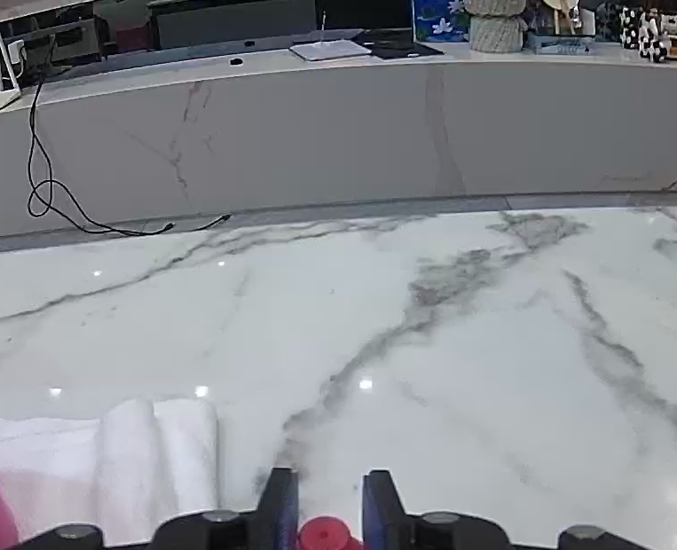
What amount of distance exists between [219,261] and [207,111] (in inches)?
40.50

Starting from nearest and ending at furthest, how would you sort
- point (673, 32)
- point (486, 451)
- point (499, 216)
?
point (486, 451) < point (499, 216) < point (673, 32)

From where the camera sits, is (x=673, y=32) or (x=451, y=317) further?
(x=673, y=32)

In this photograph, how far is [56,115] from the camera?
51.61 inches

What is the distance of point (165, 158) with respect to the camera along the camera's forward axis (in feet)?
4.492

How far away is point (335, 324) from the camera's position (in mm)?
309

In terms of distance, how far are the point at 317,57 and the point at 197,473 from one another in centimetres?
125.3

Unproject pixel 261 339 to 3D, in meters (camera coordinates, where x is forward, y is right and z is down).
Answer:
(0.303, -0.035, 0.029)

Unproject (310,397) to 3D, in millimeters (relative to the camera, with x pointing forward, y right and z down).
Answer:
(264, -11, 49)

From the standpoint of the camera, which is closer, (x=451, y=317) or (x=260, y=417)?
(x=260, y=417)

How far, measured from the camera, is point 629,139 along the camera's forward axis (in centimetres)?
135.4

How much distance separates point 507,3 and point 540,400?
49.82 inches

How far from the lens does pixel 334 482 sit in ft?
0.732

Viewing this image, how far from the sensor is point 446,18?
4.743ft

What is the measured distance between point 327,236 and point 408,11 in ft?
4.231

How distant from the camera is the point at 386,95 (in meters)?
1.319

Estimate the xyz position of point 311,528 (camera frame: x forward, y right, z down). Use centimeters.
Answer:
(15.6, -0.7, 6.2)

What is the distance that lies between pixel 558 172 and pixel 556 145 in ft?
0.211

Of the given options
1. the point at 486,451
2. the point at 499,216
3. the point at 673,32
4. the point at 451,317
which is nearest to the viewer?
the point at 486,451

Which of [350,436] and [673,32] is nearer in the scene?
[350,436]

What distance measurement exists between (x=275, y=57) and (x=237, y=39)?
175 mm

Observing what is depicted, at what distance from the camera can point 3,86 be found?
1.446 meters

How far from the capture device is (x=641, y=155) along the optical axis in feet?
4.494
